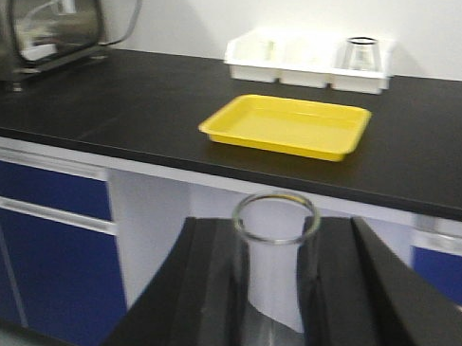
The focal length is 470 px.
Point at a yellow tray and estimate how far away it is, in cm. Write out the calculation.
Location: (288, 126)
Endpoints: (211, 116), (360, 136)
Size in pixels = √((360 - 211)² + (136 - 116)²) = 150 px
Real size ≈ 33.6 cm
Distance = focal length × real size / size in pixels = 470 × 33.6 / 150 = 105.3 cm
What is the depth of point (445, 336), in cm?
7.2
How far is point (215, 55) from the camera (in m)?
1.675
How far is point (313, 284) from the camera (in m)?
0.096
